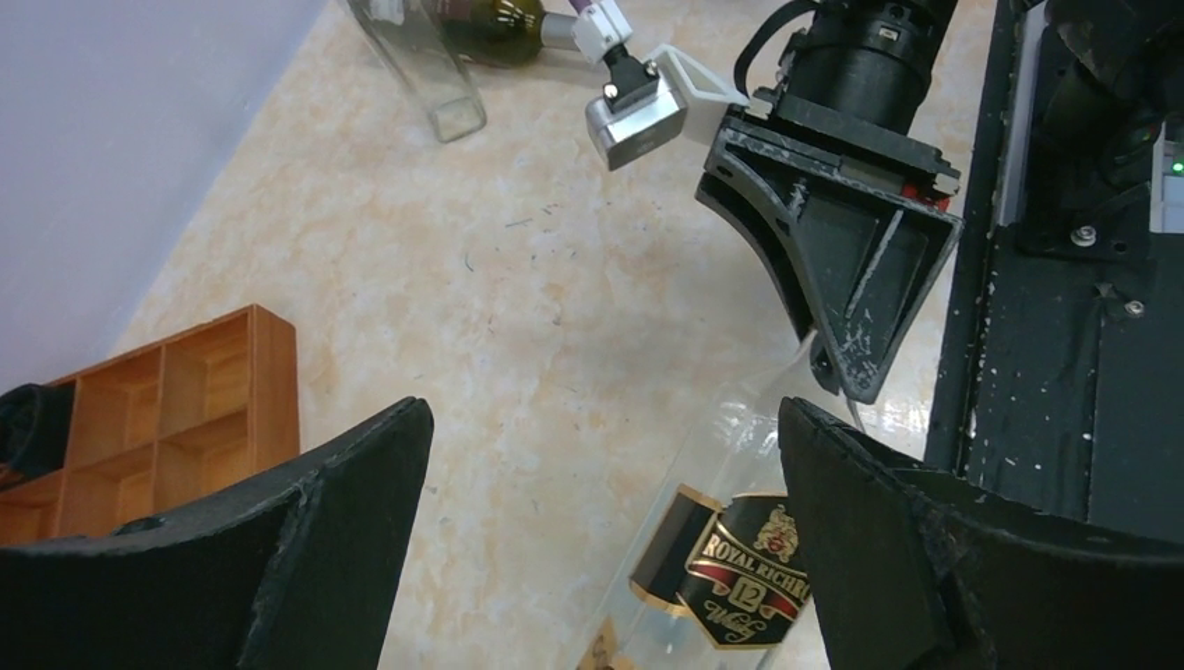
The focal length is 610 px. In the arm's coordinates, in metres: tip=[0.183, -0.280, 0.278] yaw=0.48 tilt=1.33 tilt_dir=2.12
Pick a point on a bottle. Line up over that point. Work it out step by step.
Bottle: at (708, 592)
Going straight down, the gripper lands at: (681, 499)
Error right in the picture ≈ 0.008 m
Error up in the picture ≈ -0.036 m
Picture right, in the arm's axes = (cos(yaw), sin(yaw)) = (cos(0.48), sin(0.48)) = (0.887, 0.462)
Picture up, in the arm's axes = (-sin(yaw), cos(yaw)) = (-0.462, 0.887)
Move = error right × picture right + error up × picture up = 0.008 × (0.887, 0.462) + (-0.036) × (-0.462, 0.887) = (0.024, -0.028) m
New position = tip + move = (0.183, -0.280) + (0.024, -0.028) = (0.207, -0.308) m
Distance to move = √(0.024² + (-0.028)²) = 0.037 m
Lined up before moving (within 0.02 m)? 0.037 ≥ 0.02, so no
